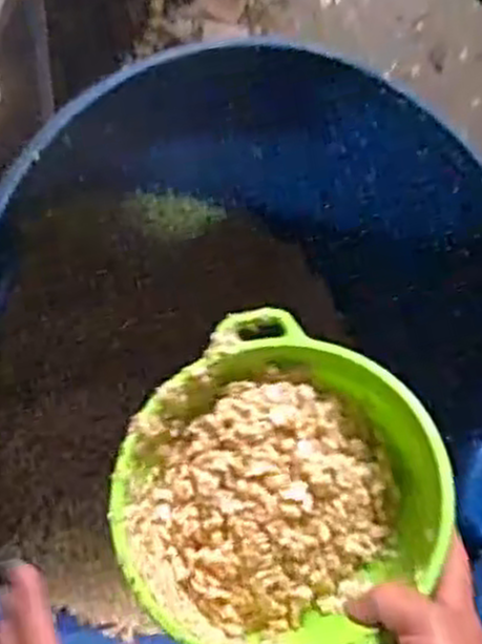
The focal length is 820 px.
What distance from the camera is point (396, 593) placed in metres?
0.456

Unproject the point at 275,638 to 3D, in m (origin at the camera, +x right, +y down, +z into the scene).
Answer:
(0.022, 0.205, 0.549)

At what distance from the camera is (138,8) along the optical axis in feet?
3.599

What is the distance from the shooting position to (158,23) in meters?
1.127

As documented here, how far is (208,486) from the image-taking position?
56.3 cm

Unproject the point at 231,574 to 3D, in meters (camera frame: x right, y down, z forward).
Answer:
(-0.007, 0.165, 0.551)

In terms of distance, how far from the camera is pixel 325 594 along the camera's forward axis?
558 millimetres

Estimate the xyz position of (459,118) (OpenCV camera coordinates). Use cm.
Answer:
(38.9, -36.7, 147.9)

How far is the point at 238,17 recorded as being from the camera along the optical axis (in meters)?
1.429

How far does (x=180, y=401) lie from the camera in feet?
1.865

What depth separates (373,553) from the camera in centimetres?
56.8

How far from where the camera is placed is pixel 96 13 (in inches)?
41.34
